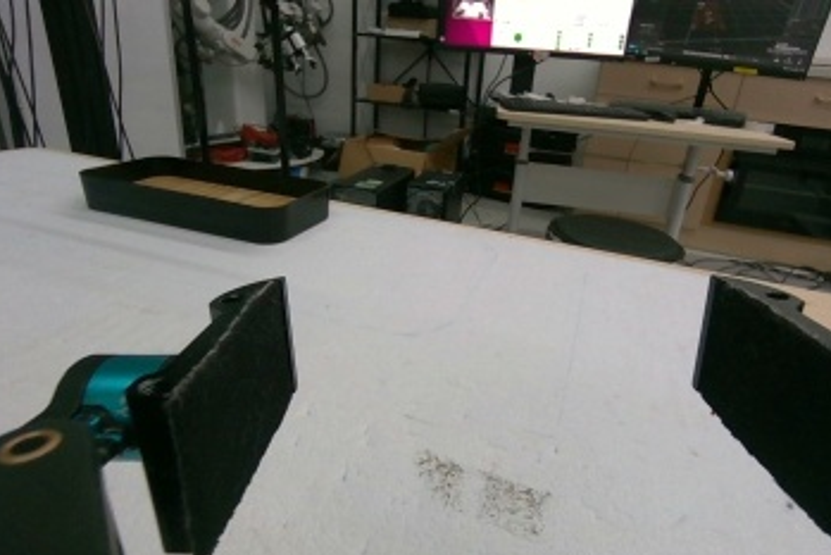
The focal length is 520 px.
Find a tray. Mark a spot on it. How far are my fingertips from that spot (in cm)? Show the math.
Where the fingertips would meet: pixel (480, 315), depth ≈ 11.2 cm
Tray: pixel (260, 208), depth ≈ 39.0 cm
Forward = object depth - fingertip depth = 39.0 - 11.2 = 27.8 cm
Right of the fingertips ≈ -14.4 cm
Down from the fingertips ≈ -6.4 cm
Total distance = sqrt(forward^2 + right^2 + down^2) = sqrt(27.8^2 + (-14.4)^2 + (-6.4)^2) = 32.0 cm
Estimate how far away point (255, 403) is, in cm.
8.3
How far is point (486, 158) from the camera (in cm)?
285.9
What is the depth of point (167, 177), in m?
0.506
